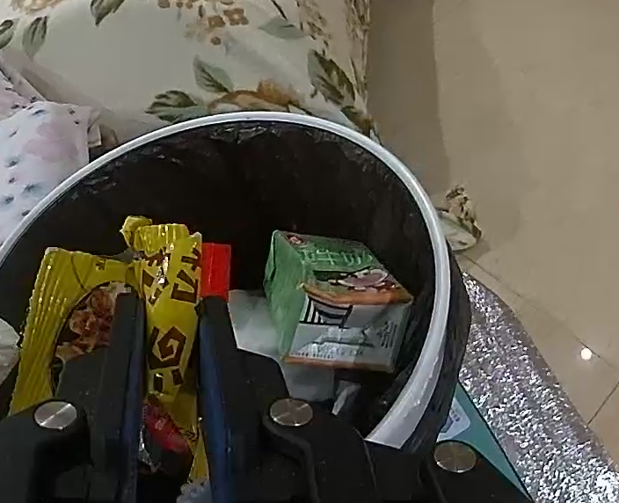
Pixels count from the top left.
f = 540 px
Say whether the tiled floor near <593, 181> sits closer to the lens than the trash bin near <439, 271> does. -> Nope
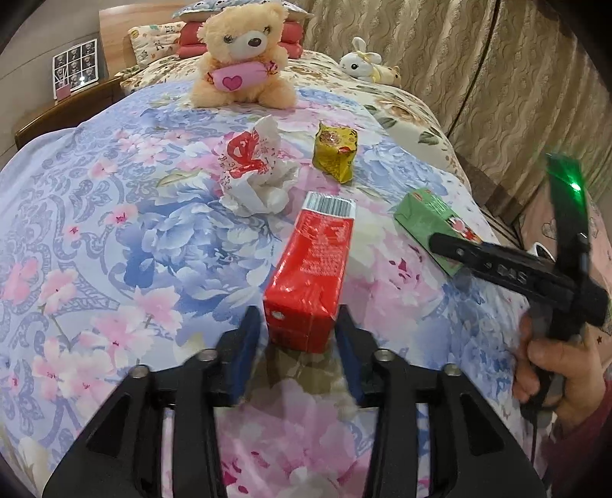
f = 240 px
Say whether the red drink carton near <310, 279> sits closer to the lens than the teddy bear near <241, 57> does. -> Yep
